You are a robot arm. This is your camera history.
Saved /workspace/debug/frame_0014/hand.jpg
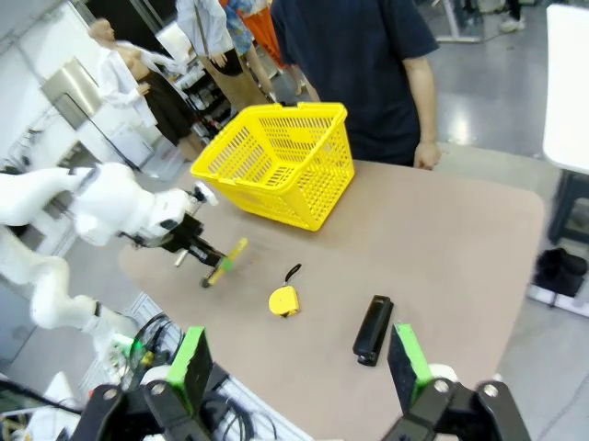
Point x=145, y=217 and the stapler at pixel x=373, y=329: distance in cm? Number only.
43.0
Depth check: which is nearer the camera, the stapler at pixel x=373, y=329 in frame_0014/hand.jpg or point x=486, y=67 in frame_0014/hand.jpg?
stapler at pixel x=373, y=329 in frame_0014/hand.jpg
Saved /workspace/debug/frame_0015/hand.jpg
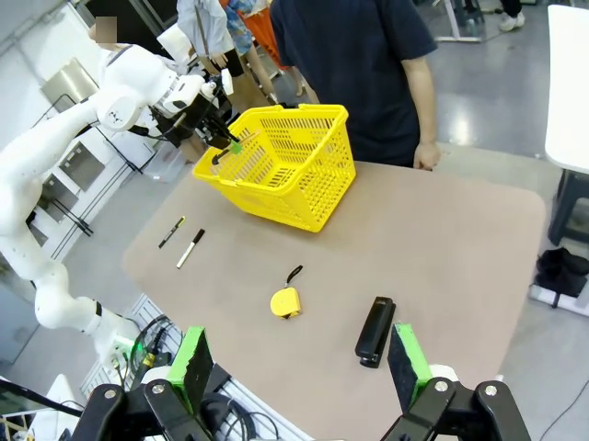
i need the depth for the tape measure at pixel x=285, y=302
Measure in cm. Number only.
65.2
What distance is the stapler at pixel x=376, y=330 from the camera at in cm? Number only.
51.1
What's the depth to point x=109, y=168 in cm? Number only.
375.8
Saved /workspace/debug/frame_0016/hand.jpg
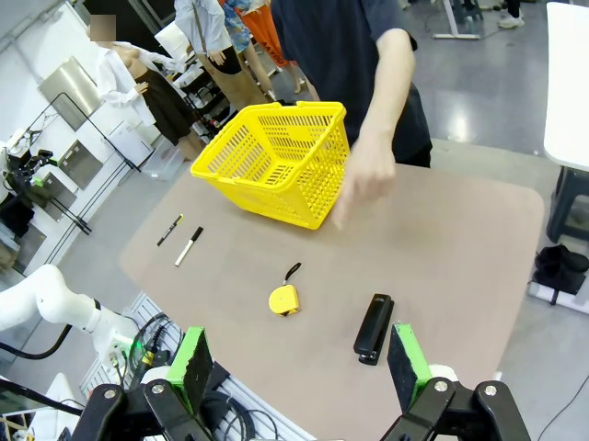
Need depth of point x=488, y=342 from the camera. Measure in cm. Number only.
44.8
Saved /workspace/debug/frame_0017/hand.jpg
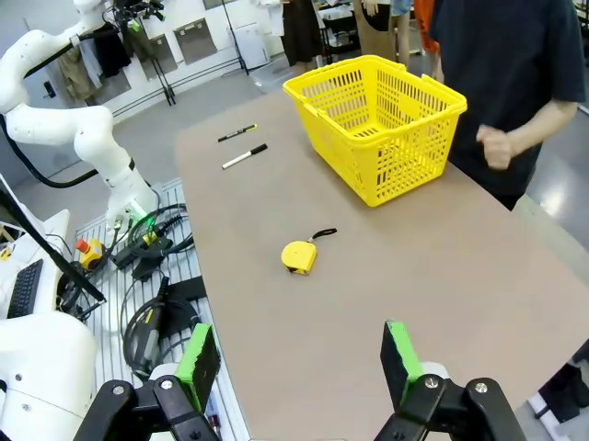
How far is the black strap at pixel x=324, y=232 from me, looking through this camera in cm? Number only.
63.2
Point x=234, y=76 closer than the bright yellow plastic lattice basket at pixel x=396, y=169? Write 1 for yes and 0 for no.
0
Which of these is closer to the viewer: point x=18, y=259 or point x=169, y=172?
point x=18, y=259
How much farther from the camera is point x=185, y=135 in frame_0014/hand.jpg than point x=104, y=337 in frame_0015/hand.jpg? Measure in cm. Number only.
144.1
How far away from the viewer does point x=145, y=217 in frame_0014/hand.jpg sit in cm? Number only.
54.4
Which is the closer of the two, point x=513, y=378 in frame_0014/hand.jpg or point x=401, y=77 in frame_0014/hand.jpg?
point x=401, y=77 in frame_0014/hand.jpg
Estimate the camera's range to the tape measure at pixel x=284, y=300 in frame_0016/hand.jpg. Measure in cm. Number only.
65.2
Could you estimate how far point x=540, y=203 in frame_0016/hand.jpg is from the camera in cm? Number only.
53.0
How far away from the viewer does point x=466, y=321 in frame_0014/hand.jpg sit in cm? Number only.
48.8
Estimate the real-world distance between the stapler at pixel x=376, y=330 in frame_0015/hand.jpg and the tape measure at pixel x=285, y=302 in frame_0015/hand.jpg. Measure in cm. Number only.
20.6
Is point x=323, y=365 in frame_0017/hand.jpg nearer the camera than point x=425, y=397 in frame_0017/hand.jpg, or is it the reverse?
point x=425, y=397 in frame_0017/hand.jpg
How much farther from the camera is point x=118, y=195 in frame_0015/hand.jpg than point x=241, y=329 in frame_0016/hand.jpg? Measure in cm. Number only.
321.6
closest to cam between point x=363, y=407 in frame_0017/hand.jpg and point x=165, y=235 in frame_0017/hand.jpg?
point x=363, y=407 in frame_0017/hand.jpg
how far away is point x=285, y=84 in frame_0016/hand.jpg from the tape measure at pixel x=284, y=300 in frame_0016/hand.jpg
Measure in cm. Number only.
331.5
